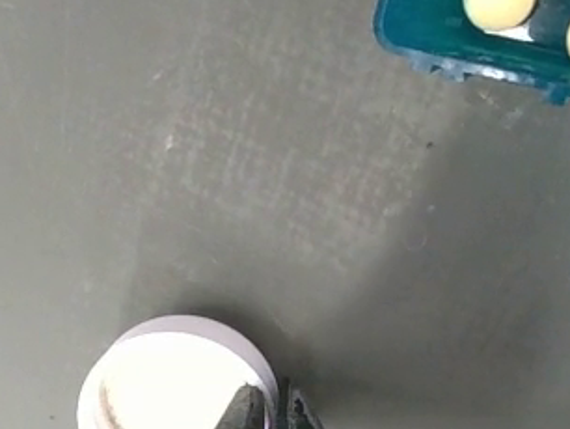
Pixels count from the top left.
Q1. Camera-to-point (67, 105) range?
(a) 22.3 cm
(b) 15.3 cm
A1. b

Q2. For this image, determine the depth of point (207, 373).
(a) 6.7 cm
(b) 14.3 cm
(c) 30.8 cm
(d) 66.2 cm
A2. b

Q3. how far between point (207, 373) and point (75, 159)
(a) 10.2 cm
(b) 5.3 cm
(c) 2.8 cm
A3. b

Q4. Does point (79, 247) lie beyond 20 cm of the camera?
(a) No
(b) Yes
A4. a

Q5. How far apart, point to point, are point (207, 323) and point (79, 247)?
(a) 7.5 cm
(b) 1.9 cm
(c) 3.7 cm
(d) 0.9 cm
A5. c

